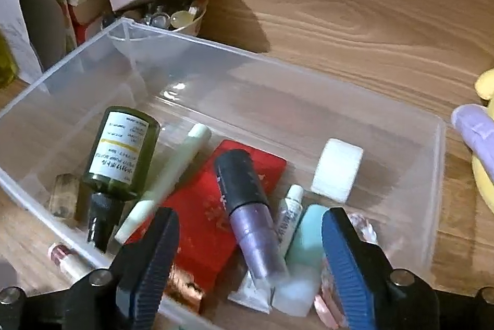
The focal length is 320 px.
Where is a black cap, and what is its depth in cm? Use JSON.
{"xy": [241, 186], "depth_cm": 18.8}
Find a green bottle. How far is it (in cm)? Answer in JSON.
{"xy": [128, 132], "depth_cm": 19.1}
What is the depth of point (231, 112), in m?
0.257
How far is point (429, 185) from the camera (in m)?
0.148
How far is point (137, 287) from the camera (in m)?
0.071
